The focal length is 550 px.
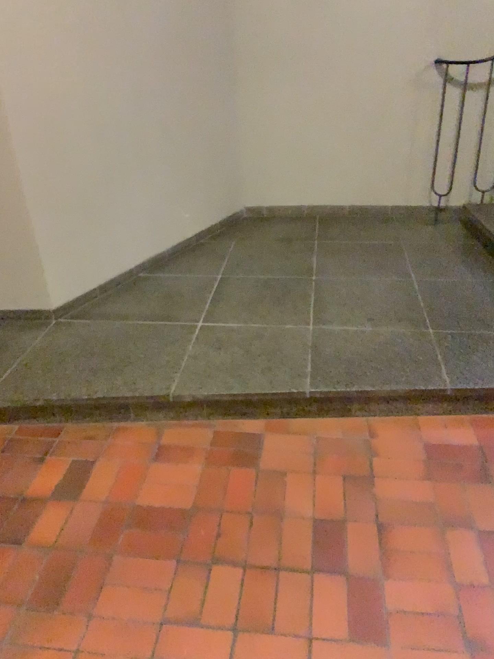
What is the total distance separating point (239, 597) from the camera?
1569 millimetres

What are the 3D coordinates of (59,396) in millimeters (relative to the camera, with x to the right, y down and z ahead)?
(-755, 300, 2232)

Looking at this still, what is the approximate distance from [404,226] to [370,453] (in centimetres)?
217

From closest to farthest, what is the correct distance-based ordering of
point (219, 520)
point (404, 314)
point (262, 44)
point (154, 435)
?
point (219, 520)
point (154, 435)
point (404, 314)
point (262, 44)

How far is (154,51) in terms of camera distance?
3.01m

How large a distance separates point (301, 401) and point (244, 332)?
1.70 feet

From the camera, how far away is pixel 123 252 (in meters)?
3.13

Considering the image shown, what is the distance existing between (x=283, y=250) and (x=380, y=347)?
1.27 metres

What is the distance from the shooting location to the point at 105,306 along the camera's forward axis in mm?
2902

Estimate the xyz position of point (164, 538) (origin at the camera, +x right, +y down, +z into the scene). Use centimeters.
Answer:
(-26, 69, 176)

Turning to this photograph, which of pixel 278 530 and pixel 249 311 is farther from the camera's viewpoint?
pixel 249 311

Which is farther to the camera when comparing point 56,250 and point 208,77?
point 208,77

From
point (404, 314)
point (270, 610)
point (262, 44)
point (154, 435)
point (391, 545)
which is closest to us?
point (270, 610)

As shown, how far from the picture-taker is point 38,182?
99.2 inches

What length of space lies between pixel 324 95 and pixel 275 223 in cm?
92

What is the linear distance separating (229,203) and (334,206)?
0.79m

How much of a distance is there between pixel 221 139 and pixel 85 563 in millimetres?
2871

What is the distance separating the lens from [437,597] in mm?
1551

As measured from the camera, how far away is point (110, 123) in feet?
9.30

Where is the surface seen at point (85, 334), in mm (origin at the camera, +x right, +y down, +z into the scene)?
(-770, 59, 2639)

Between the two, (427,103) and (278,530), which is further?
(427,103)

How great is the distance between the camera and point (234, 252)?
3.51m

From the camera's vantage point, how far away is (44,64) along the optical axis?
94.8 inches
